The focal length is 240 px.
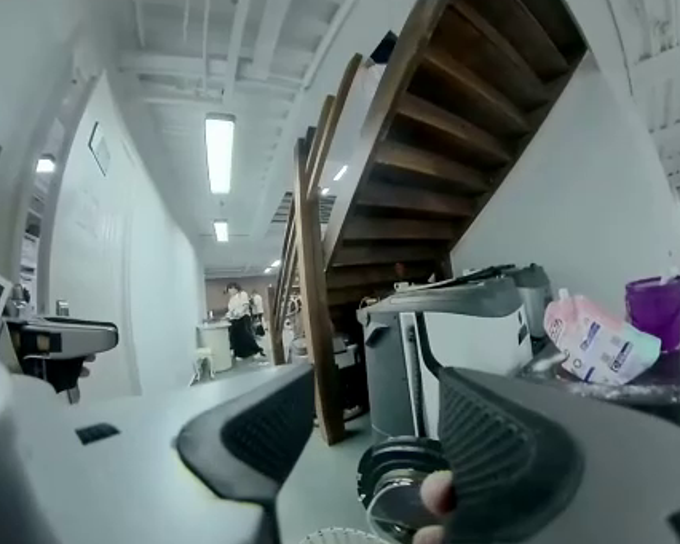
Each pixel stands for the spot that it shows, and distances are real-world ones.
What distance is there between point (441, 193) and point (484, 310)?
1210 millimetres

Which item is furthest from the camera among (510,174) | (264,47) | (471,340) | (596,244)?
(510,174)

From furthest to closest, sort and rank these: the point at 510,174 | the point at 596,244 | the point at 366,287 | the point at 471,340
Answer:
1. the point at 366,287
2. the point at 510,174
3. the point at 596,244
4. the point at 471,340

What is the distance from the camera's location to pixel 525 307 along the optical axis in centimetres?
110.5

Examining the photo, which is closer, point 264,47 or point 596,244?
point 264,47

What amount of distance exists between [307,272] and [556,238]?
5.799 ft

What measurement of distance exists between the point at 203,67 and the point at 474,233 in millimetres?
2220

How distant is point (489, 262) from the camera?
1745mm

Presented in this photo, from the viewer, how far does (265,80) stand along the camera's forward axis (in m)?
1.12

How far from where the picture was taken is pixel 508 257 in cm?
159.1

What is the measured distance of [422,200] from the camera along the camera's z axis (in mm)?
1535

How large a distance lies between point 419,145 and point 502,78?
667mm

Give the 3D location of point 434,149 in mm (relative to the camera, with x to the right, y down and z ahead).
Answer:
(574, -762, 1291)

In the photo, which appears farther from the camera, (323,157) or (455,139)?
(323,157)

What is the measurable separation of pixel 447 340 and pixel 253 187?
299.3 cm

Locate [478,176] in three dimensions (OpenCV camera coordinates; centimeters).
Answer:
(103.1, -72.0, 153.3)

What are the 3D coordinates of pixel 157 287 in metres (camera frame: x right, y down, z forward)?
(-1.915, 0.193, 2.273)

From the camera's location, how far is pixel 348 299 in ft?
7.03

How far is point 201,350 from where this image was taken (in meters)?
3.60

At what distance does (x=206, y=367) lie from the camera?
3.63 metres

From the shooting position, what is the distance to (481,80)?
0.95m

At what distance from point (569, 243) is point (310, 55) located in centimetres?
212.3

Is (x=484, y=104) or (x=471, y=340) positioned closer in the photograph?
(x=471, y=340)
